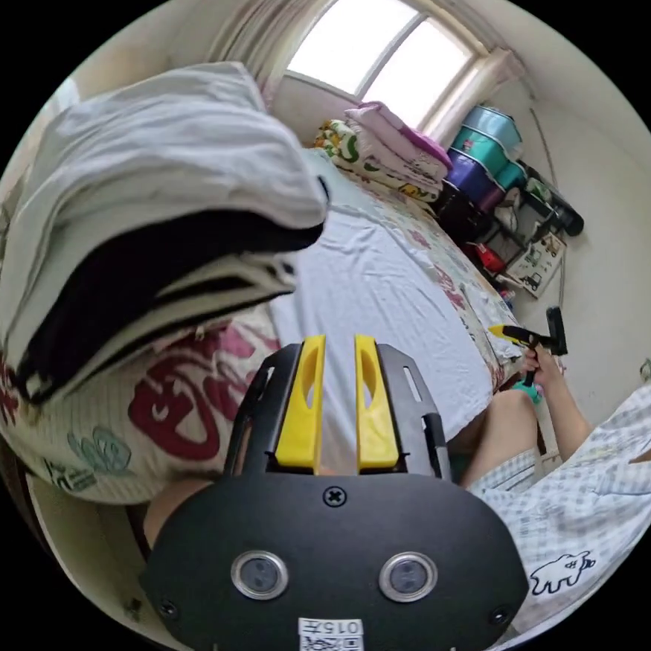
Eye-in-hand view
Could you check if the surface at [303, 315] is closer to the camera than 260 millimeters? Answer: No
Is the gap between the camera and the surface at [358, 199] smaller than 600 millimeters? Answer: No
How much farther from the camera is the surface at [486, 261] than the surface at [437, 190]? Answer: 370 millimeters
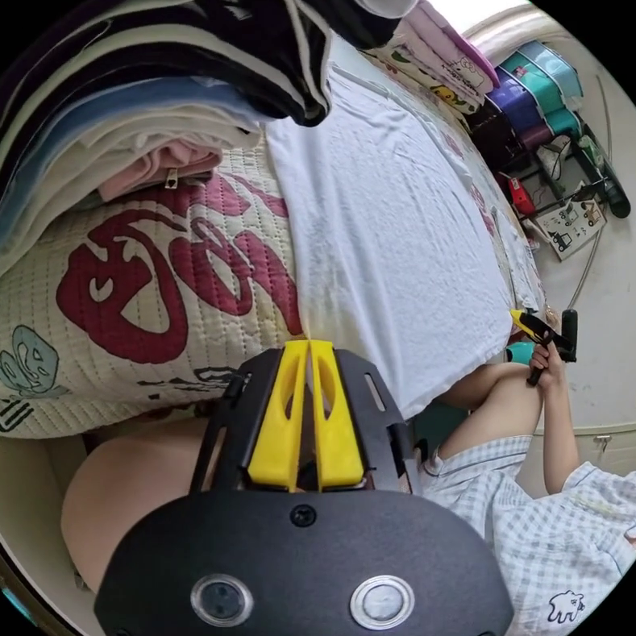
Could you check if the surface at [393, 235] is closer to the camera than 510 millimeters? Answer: Yes
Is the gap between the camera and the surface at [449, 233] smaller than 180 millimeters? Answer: No
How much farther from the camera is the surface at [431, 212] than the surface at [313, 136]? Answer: 106 millimeters
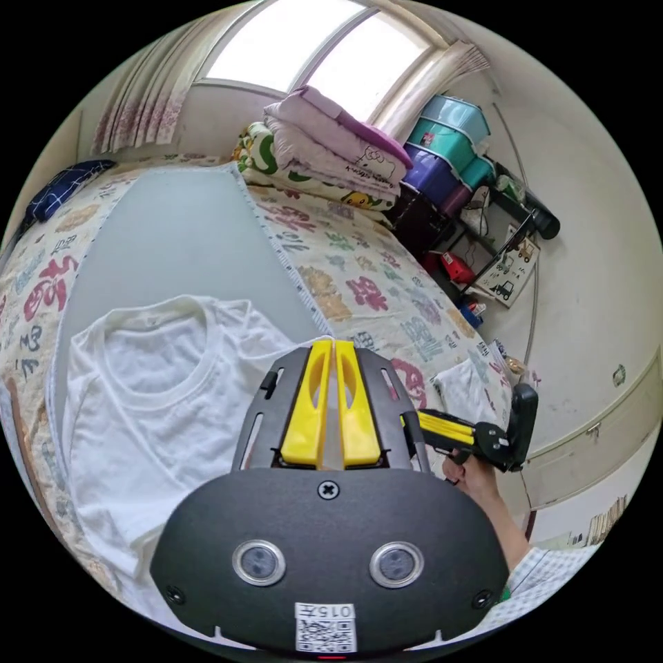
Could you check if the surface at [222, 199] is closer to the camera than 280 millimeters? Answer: No
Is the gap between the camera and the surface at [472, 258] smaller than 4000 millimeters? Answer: Yes
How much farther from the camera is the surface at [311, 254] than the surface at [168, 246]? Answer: 280 millimeters
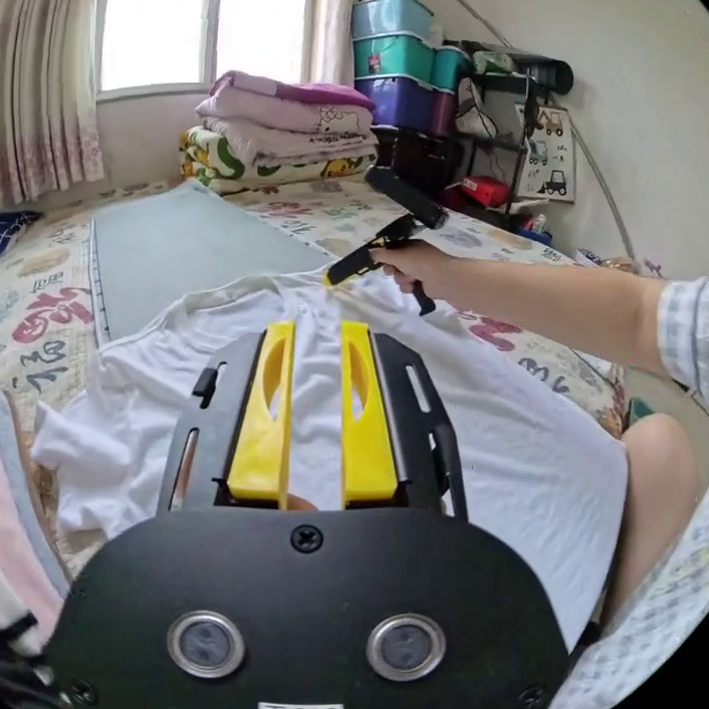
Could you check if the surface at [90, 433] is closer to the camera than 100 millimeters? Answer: No
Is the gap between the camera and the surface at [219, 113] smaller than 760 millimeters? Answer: No
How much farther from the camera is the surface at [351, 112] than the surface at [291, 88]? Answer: 255 millimeters
